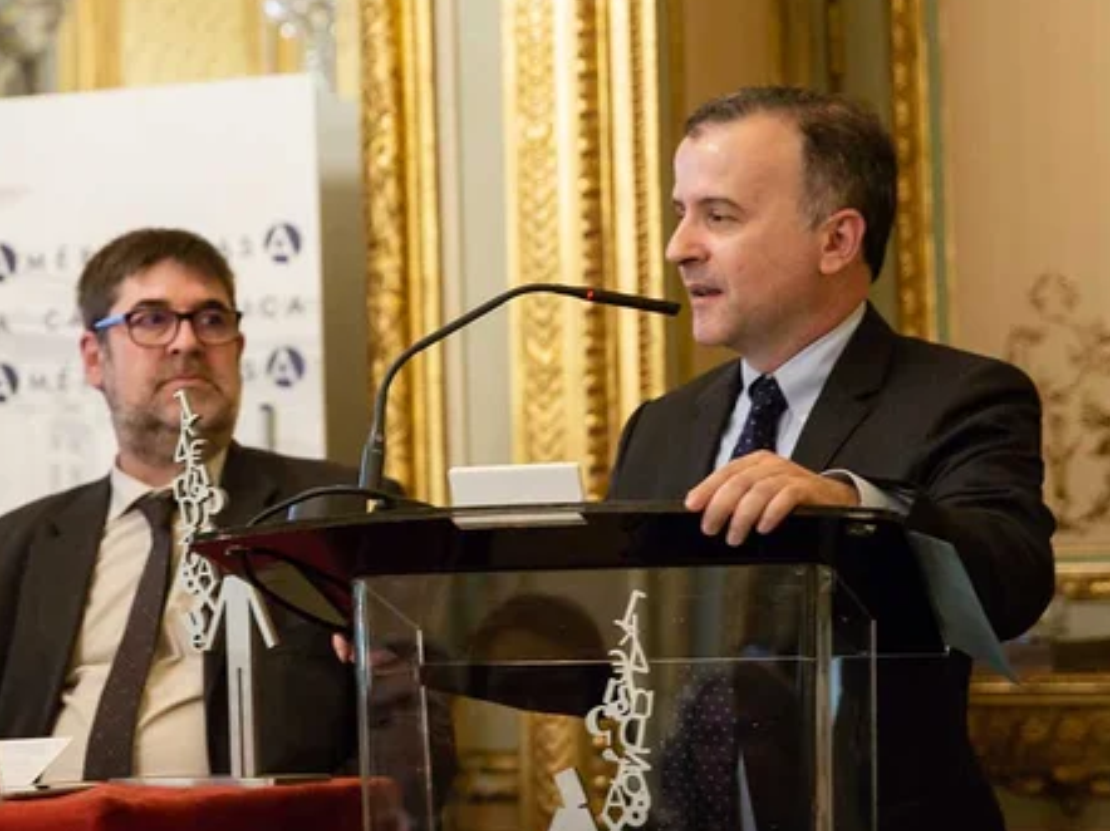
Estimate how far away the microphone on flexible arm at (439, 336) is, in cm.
242.6
